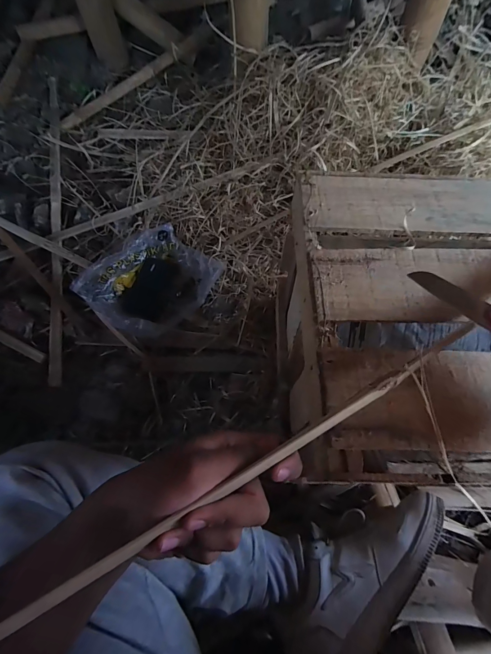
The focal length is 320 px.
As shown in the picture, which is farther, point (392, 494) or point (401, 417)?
point (392, 494)

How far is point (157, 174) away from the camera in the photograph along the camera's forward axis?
834 mm

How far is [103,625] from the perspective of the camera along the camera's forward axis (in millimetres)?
333

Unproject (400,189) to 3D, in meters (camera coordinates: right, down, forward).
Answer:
(0.196, -0.174, 0.402)

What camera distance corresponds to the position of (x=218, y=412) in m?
0.65

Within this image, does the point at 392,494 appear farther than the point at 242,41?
No

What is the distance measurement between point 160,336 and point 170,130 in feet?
2.02

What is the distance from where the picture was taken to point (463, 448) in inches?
10.41

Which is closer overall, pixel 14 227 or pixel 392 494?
pixel 392 494

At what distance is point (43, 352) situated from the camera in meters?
0.69

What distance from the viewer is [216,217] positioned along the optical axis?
77.2cm

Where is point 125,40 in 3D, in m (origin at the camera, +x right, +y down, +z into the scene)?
(-0.384, -0.916, 1.016)

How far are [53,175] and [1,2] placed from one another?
740 mm

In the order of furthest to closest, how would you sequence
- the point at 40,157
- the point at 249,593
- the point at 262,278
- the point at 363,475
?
the point at 40,157, the point at 262,278, the point at 249,593, the point at 363,475

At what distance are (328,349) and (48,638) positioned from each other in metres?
0.36

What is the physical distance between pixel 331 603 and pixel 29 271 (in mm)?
846

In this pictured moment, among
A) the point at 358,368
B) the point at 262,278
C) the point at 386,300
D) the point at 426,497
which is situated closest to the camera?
the point at 358,368

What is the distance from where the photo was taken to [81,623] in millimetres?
293

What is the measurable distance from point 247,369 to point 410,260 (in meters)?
0.41

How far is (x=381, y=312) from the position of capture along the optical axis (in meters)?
0.32

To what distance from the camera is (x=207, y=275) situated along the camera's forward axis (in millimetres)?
733

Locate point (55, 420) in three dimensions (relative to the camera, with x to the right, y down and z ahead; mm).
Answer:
(-377, 186, 632)

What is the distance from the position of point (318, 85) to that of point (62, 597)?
0.98m
